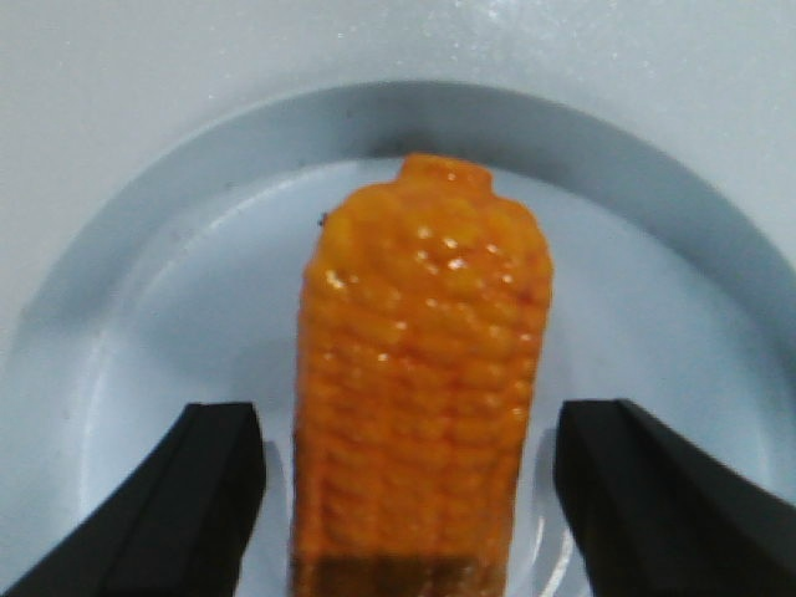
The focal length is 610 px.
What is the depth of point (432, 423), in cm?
10.0
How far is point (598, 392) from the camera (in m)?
0.14
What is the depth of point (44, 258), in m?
0.15
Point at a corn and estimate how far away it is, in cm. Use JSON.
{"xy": [429, 270], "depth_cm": 9.7}
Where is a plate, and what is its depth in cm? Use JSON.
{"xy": [164, 311], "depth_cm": 14.5}
